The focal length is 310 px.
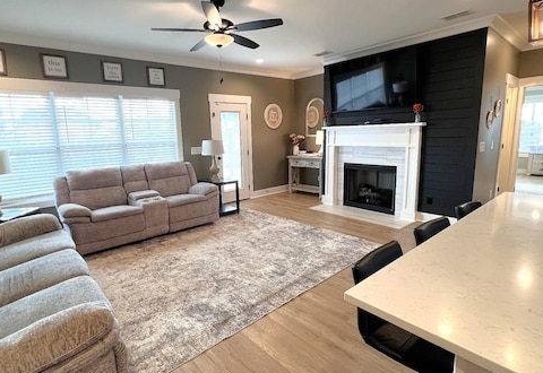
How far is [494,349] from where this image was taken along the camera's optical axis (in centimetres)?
74

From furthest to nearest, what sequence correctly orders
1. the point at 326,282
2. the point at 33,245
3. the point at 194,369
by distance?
the point at 326,282, the point at 33,245, the point at 194,369

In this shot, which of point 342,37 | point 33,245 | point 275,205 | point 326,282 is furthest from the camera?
point 275,205

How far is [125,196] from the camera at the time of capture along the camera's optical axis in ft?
13.7

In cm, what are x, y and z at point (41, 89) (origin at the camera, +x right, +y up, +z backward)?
(-295, 123, -379)

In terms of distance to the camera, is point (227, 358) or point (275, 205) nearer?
point (227, 358)

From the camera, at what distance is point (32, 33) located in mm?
3582

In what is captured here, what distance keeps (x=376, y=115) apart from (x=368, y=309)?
4.72 meters

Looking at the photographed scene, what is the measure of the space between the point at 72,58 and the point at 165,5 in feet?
6.24

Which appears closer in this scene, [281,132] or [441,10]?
[441,10]

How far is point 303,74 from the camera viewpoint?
22.7 feet

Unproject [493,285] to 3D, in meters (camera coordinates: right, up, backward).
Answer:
(0.70, -0.32, -1.05)

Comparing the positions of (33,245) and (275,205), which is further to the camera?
(275,205)

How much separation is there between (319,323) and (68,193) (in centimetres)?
339

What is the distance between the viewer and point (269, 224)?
4.64 meters

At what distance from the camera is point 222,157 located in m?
6.06

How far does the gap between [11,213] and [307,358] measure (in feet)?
11.0

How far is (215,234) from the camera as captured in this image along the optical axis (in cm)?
419

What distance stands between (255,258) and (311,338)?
1.39 metres

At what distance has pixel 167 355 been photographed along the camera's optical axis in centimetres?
187

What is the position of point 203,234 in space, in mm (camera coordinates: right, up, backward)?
(-955, -668, -4191)

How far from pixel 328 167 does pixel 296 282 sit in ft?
10.8

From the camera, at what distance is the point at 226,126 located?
6048 millimetres
